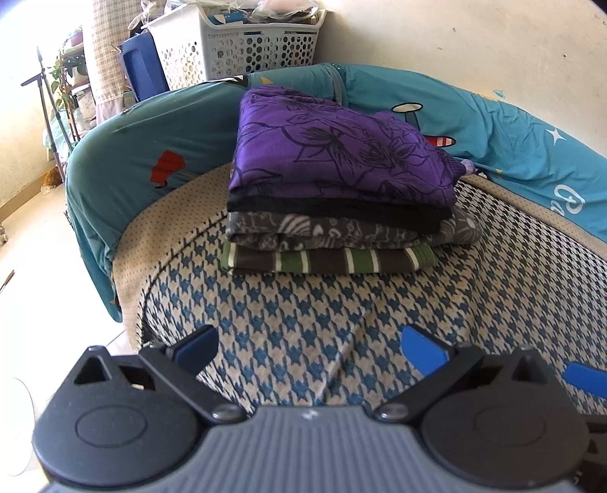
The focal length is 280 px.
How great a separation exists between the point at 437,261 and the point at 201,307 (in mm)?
296

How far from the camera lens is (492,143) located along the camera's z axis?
0.45m

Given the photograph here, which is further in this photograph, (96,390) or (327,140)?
(327,140)

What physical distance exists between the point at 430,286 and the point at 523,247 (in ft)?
0.71

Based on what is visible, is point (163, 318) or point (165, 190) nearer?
point (163, 318)

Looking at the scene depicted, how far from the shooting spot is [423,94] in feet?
1.63

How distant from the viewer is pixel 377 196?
0.28m

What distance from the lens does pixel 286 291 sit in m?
0.30

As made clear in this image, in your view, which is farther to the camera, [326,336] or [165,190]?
[165,190]

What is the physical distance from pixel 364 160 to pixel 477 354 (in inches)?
9.22

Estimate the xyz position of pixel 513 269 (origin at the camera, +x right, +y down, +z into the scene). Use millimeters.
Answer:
(294, 13, 332)

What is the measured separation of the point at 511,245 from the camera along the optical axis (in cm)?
36.5

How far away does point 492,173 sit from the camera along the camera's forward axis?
466 millimetres

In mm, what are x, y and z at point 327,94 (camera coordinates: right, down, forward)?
(39, -372, 553)

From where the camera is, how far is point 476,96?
0.44 meters

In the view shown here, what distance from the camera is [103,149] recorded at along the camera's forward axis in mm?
263

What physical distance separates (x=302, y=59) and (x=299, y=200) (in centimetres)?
58.1

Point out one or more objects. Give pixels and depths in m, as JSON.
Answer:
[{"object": "white laundry basket", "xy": [243, 42], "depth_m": 0.439}, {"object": "blue bin", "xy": [140, 65], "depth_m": 0.518}, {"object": "purple flowered garment", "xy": [334, 152], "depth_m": 0.259}, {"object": "houndstooth bedcover", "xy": [304, 303], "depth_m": 0.287}, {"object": "teal sheet", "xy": [512, 140], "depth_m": 0.422}]
